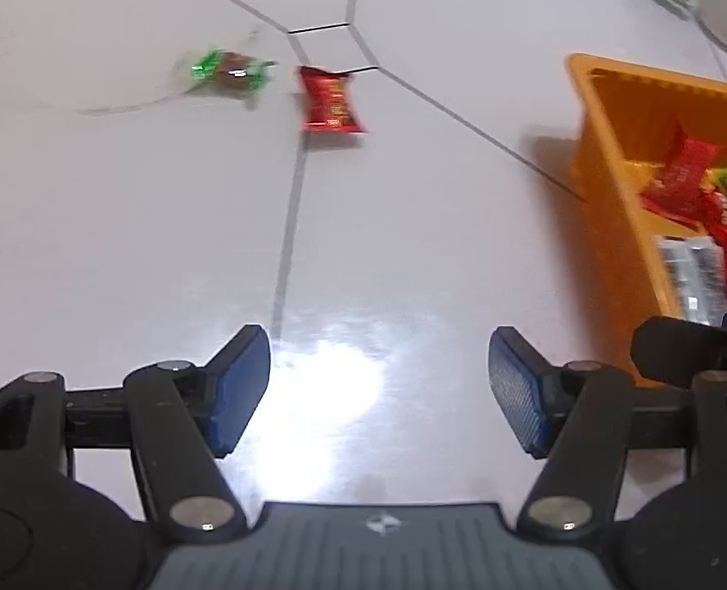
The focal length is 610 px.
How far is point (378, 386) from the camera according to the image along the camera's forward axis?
11.15 inches

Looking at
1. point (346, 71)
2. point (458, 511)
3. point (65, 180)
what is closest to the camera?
point (458, 511)

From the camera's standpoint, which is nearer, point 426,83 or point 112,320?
point 112,320

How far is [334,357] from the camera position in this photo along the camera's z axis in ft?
0.933

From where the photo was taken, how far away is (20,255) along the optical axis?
0.267 metres

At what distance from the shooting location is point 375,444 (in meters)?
0.270

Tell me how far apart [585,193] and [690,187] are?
3.05 inches

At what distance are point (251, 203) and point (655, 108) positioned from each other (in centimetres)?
26.2

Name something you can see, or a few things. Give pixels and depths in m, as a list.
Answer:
- red packet [329, 98]: 0.329 m
- green-wrapped candy [229, 69]: 0.327 m
- orange tray [594, 114]: 0.303 m

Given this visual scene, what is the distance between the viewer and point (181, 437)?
0.082 metres

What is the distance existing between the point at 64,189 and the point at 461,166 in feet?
0.742

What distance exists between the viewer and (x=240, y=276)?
0.955 ft

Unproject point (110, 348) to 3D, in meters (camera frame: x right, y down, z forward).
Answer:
(-0.114, 0.027, 0.261)

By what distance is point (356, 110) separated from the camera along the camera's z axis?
35.4 centimetres

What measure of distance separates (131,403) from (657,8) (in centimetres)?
61.1

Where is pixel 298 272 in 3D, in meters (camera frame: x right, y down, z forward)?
(-0.032, -0.011, 0.300)

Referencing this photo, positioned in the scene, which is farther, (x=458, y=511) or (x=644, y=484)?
(x=644, y=484)

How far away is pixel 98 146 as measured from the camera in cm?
30.3
